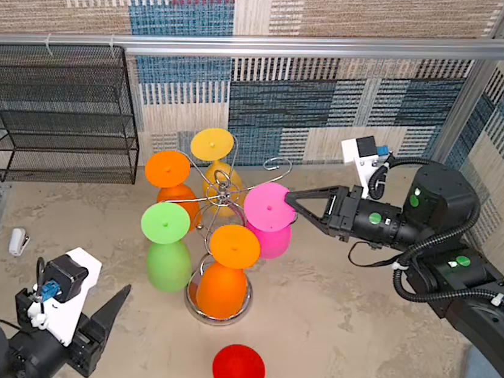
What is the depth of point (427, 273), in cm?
55.4
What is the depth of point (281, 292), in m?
1.003
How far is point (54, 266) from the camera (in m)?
0.402
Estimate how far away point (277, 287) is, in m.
1.015
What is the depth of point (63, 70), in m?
1.034
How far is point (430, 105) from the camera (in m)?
1.141
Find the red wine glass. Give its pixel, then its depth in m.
(238, 375), 0.796 m
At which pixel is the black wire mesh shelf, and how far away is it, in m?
(43, 113), 1.126 m
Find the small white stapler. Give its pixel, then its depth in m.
(19, 239), 1.053 m
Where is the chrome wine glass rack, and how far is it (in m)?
(222, 320), 0.964 m
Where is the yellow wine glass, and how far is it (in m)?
(224, 190), 0.741 m
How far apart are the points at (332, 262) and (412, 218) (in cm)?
48.8
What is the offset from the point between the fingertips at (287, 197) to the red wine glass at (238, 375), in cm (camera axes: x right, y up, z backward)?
-6.1, -30.3, -11.8
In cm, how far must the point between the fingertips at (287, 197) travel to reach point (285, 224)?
4.0
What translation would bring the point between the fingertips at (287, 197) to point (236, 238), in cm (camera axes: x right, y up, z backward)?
-7.4, -6.1, -1.0
